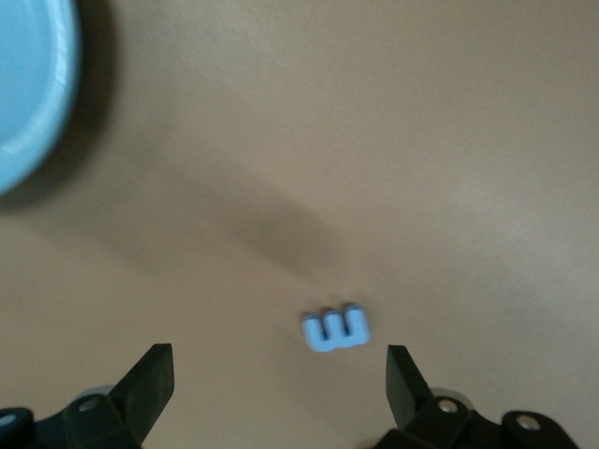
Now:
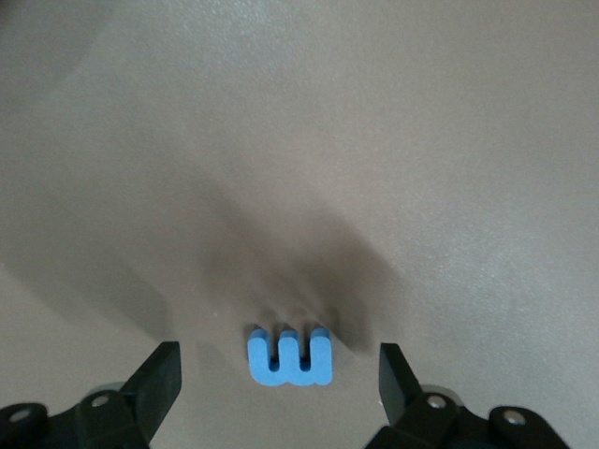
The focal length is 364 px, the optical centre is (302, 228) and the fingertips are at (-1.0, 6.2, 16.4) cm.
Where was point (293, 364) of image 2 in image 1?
[337, 333]
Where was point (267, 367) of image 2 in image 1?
[319, 338]
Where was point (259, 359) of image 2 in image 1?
[312, 334]
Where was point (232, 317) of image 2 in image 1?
[288, 307]
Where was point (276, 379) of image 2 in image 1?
[327, 346]
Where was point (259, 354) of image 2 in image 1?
[312, 330]
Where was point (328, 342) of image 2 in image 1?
[361, 313]
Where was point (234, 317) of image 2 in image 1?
[290, 307]
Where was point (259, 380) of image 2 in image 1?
[315, 349]
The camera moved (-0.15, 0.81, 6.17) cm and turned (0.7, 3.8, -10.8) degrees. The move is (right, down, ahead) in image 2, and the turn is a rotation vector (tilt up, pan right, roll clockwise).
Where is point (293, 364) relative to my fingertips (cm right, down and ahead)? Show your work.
In image 1: (337, 333)
Lens distortion: small
Corrected for the turn = (337, 333) rotated by (-0.7, -3.8, 10.8) degrees = (292, 340)
Disparity in y = 340 - 364 = -24 px
Pixels from centre = 340 - 228 = 112 px
Depth = (focal length × move down - pixels from centre × move ahead) / disparity = (364 × 0.81 - 112 × 6.17) / (-24) = (294.84 - 691.04) / (-24) = -396.2 / (-24) = 16.5 cm
Right of the camera = (x - centre x) × depth / focal length = (293 - 302) × 16.5 / 364 = -0.4 cm
Down from the camera = (y - centre y) × depth / focal length = (364 - 228) × 16.5 / 364 = 6.2 cm
From the fingertips = (right, down, depth) - fingertips = (-0.4, 6.2, 16.5) - (-1.0, 6.2, 16.4) = (0.6, 0.0, 0.1) cm
Between the fingers? yes
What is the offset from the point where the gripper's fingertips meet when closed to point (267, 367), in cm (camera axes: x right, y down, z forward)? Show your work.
In image 1: (319, 338)
Lens distortion: small
Corrected for the turn = (319, 338) rotated by (-0.7, -3.8, 10.8) degrees = (274, 342)
Disparity in y = 342 - 367 = -25 px
Pixels from centre = 342 - 228 = 114 px
Depth = (focal length × move down - pixels from centre × move ahead) / disparity = (364 × 0.81 - 114 × 6.17) / (-25) = (294.84 - 703.38) / (-25) = -408.54 / (-25) = 16.3 cm
Right of the camera = (x - centre x) × depth / focal length = (267 - 302) × 16.3 / 364 = -1.6 cm
Down from the camera = (y - centre y) × depth / focal length = (367 - 228) × 16.3 / 364 = 6.2 cm
From the fingertips = (right, down, depth) - fingertips = (-1.6, 6.2, 16.3) - (-1.0, 6.2, 16.4) = (-0.6, 0.0, -0.1) cm
Between the fingers? yes
